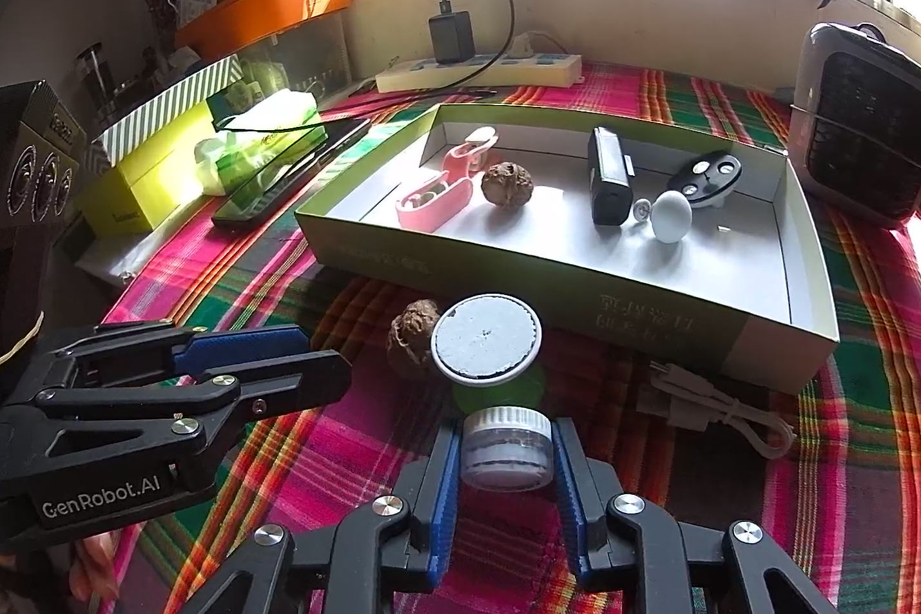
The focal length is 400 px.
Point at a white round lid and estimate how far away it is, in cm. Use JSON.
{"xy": [486, 337], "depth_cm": 11.9}
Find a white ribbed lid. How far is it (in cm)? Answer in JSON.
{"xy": [508, 419], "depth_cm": 10.7}
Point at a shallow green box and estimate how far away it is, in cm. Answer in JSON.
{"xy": [570, 285], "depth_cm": 13.4}
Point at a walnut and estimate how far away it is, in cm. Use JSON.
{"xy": [412, 336], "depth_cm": 13.0}
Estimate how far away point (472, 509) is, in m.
0.117
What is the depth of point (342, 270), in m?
0.198
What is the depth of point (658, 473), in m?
0.117
